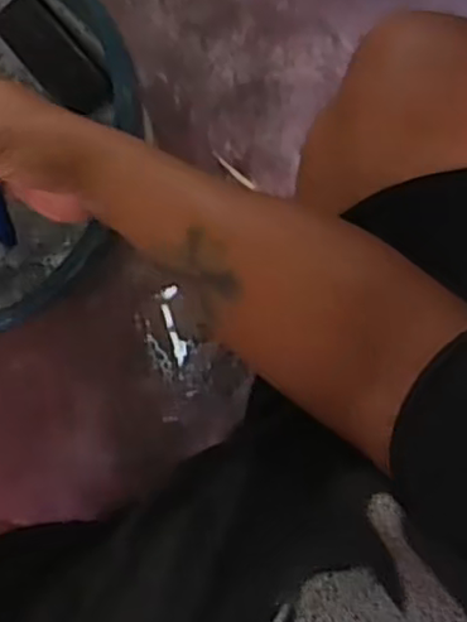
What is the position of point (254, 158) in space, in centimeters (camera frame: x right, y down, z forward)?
(2.3, -16.9, 86.3)

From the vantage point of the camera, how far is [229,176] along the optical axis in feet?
2.812

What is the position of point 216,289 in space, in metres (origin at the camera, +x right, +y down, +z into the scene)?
(-0.009, -0.014, 0.451)

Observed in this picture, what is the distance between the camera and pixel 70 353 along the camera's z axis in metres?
0.892

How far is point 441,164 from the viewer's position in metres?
0.500

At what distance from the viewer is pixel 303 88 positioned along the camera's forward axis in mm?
847

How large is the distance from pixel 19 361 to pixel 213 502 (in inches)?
20.05

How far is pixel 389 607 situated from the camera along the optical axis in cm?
31.2

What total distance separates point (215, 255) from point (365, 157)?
0.135 metres

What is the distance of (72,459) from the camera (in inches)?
34.99

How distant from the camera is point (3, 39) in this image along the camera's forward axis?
2.087 feet

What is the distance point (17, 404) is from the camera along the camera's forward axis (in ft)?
2.965

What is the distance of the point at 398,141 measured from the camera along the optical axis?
0.505 meters

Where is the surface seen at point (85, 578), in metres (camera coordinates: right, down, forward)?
(-0.092, 0.164, 0.525)

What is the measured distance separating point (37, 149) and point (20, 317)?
0.439 ft
